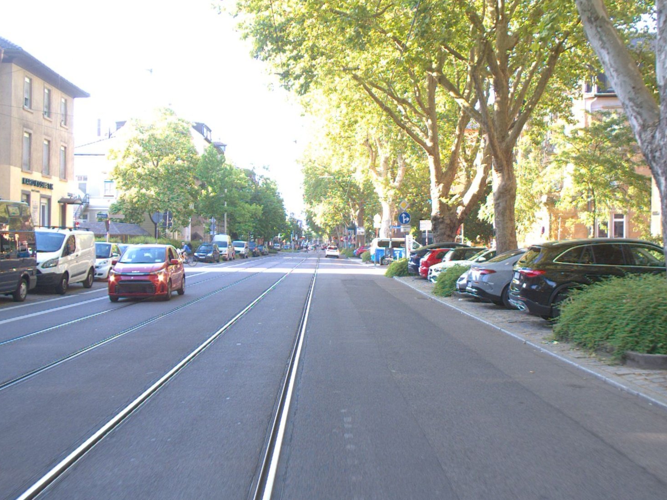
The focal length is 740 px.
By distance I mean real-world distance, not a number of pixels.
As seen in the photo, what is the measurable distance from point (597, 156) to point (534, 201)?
8.48 metres

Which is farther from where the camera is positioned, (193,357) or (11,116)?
(11,116)

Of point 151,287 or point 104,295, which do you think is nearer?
point 151,287

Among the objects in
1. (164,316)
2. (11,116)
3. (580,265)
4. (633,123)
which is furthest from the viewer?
(11,116)

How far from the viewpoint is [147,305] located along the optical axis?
18488 mm

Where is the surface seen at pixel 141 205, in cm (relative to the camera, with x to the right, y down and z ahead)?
(-1718, -379, 6593)

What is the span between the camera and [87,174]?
2949 inches

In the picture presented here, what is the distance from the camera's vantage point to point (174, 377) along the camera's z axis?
8.69 m

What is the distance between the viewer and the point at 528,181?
5419 centimetres

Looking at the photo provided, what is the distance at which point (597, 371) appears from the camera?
965cm

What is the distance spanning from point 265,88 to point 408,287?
37.9ft

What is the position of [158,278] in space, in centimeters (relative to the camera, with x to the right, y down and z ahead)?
(-472, 74, 1987)

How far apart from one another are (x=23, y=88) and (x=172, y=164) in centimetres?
3510

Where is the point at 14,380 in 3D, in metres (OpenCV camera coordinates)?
(-3.59, 1.40, 8.31)

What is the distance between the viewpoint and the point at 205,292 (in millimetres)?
23955

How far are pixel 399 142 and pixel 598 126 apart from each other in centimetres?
2522

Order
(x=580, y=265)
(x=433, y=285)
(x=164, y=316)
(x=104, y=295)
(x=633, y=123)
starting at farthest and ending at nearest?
(x=433, y=285)
(x=104, y=295)
(x=164, y=316)
(x=580, y=265)
(x=633, y=123)

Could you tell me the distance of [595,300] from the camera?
453 inches

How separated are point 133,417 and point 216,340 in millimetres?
5293

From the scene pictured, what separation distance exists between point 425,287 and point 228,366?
1901 centimetres

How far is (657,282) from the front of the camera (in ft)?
37.0

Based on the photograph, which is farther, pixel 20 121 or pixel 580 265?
pixel 20 121

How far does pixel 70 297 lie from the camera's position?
22793 mm
